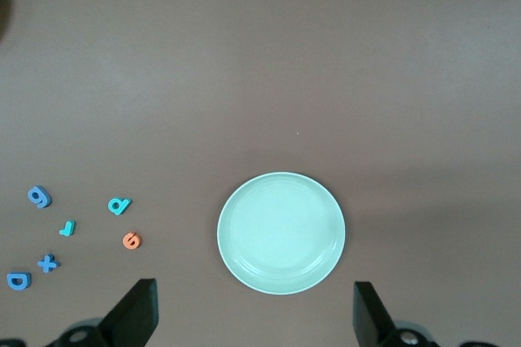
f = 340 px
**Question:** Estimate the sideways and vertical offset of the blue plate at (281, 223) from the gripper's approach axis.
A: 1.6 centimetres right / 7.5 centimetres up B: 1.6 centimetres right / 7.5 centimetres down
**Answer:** B

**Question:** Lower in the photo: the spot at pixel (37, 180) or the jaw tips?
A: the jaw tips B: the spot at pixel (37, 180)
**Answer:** A

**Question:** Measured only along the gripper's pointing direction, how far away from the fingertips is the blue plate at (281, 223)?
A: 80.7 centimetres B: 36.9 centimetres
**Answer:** B

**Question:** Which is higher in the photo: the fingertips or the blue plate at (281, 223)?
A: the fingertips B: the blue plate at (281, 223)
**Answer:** B

